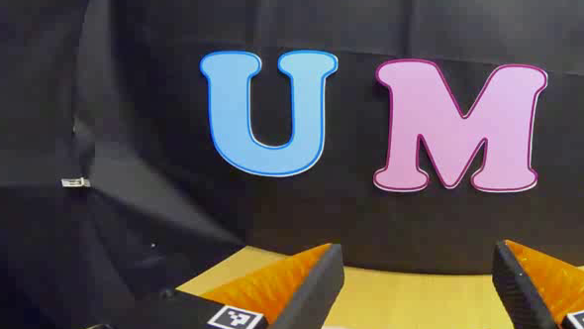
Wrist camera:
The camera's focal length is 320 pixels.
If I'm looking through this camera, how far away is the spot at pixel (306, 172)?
75.6 centimetres
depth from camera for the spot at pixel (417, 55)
58.4 centimetres
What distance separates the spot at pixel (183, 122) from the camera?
85.5 centimetres
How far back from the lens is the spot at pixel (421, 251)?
72.6 centimetres
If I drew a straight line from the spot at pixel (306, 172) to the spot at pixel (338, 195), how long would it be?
9.3 centimetres
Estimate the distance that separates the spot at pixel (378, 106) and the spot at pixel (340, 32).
20.2 centimetres
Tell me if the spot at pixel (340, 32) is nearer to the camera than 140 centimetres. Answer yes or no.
yes
